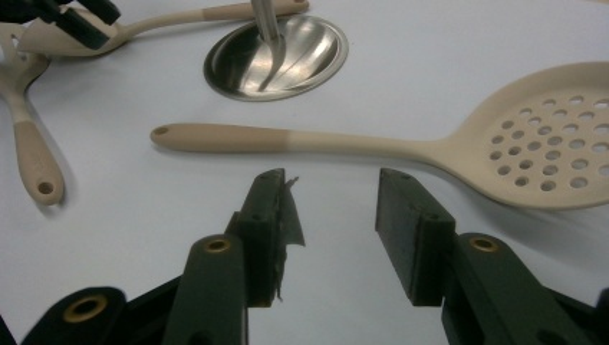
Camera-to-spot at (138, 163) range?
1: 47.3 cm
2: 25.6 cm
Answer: 2
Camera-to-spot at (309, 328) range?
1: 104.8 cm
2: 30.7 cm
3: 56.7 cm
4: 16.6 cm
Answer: 4
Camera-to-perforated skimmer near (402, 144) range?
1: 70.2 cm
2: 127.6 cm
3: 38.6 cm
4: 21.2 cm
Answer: 4
